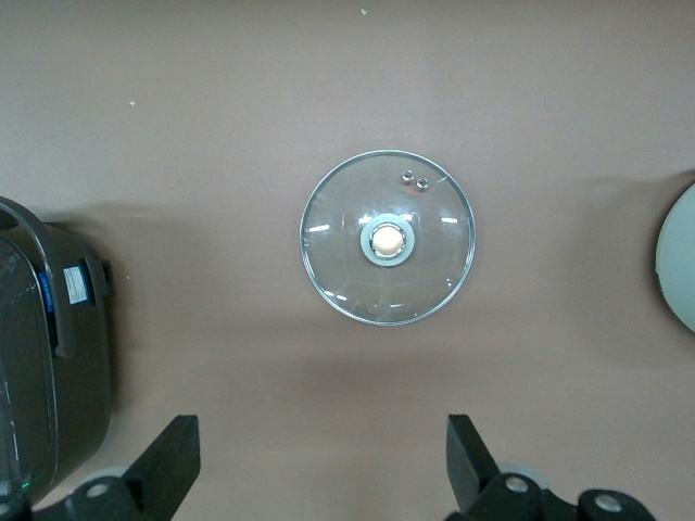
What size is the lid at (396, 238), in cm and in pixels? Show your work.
Actual span ≈ 23.9 cm
Opposite edges: (300, 238), (475, 238)
Span in pixels = 475 - 300 = 175 px
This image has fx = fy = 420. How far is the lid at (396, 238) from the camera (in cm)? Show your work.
Depth = focal length * actual span / span in pixels = 420 * 23.9 / 175 = 57.4 cm
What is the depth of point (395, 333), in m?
0.59
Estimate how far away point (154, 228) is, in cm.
59.5
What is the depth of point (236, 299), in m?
0.60
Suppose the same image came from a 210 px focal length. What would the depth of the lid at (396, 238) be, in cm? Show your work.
Depth = focal length * actual span / span in pixels = 210 * 23.9 / 175 = 28.7 cm
